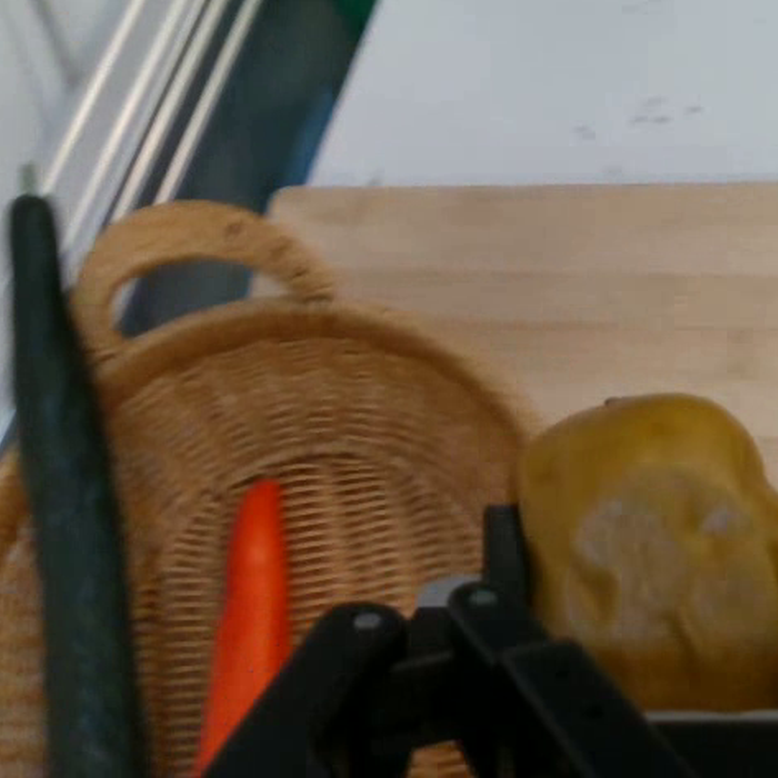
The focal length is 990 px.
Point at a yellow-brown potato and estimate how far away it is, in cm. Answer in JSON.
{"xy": [663, 540], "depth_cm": 15.0}
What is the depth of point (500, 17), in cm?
53.7
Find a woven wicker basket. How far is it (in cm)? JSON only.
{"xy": [382, 400], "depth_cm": 41.7}
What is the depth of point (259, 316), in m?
0.395
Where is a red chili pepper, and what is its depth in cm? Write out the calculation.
Location: (249, 614)
Opposite edges: (219, 625), (289, 636)
Size in the image = sqrt((289 - 219)^2 + (636 - 625)^2) = 71 px
Actual size ≈ 2.8 cm
Depth = focal length * actual size / size in the image = 990 * 2.8 / 71 = 39.0 cm
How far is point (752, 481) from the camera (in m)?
0.162
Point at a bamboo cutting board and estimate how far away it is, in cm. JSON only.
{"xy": [727, 300], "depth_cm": 43.7}
